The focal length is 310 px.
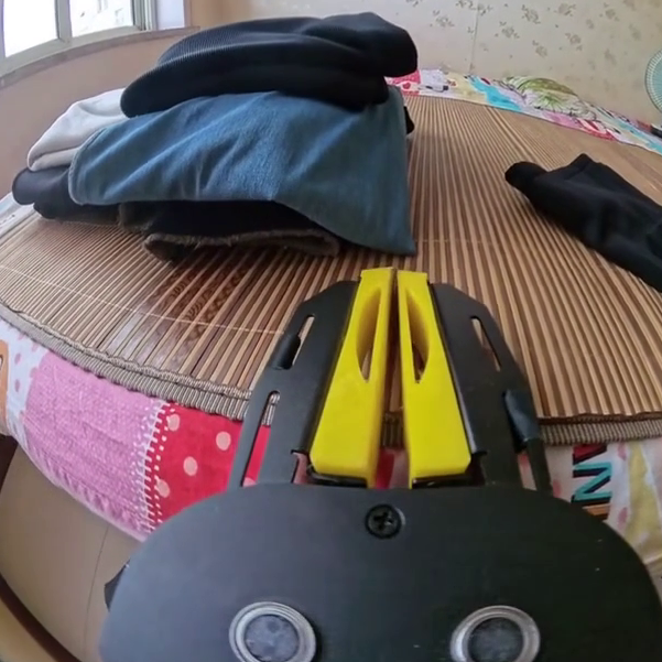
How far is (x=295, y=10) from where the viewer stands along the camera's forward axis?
1006 millimetres

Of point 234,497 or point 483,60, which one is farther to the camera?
point 483,60

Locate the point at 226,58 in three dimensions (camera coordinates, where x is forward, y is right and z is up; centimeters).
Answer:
(20.8, -11.1, 23.6)

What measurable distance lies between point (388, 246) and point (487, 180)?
0.217 meters

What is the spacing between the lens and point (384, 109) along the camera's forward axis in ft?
0.871

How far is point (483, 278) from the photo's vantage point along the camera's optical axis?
211mm

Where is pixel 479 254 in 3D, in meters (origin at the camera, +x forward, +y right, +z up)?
(0.230, 0.121, 0.061)

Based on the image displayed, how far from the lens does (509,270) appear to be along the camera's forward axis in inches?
8.47

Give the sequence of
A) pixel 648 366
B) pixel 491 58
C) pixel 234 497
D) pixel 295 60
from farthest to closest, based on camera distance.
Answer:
pixel 491 58 > pixel 295 60 > pixel 648 366 > pixel 234 497

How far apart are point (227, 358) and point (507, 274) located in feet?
0.693

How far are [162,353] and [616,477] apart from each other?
0.294m

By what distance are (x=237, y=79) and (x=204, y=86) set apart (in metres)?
0.035

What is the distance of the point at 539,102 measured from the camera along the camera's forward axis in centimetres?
81.8

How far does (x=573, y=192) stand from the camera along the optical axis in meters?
0.236

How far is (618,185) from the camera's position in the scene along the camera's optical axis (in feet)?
0.895

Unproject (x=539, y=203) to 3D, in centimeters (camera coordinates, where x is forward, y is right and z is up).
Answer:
(26.5, 22.2, 13.4)

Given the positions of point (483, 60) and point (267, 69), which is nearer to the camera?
point (267, 69)

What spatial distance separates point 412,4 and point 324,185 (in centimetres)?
159.4

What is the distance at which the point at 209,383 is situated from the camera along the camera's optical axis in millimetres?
187

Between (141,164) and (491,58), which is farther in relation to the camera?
(491,58)

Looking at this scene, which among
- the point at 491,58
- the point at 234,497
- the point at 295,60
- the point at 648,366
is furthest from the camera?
the point at 491,58

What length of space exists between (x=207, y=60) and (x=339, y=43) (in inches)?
4.95

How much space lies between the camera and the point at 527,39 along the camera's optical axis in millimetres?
842
